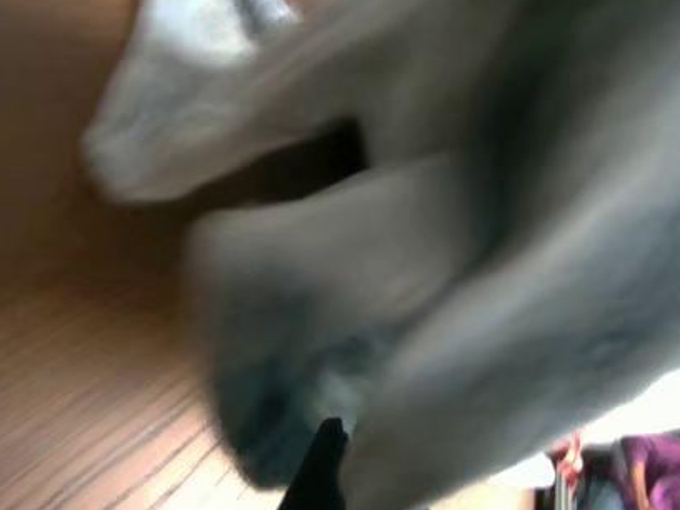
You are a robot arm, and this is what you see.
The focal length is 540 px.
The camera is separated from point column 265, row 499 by 22.8 centimeters.
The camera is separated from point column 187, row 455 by 20.2 centimeters.
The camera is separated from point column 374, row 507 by 6.3 centimeters.
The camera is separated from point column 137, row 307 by 20.5 centimeters.
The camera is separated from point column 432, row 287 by 15.7 centimeters.
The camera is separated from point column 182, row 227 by 23.8 centimeters.
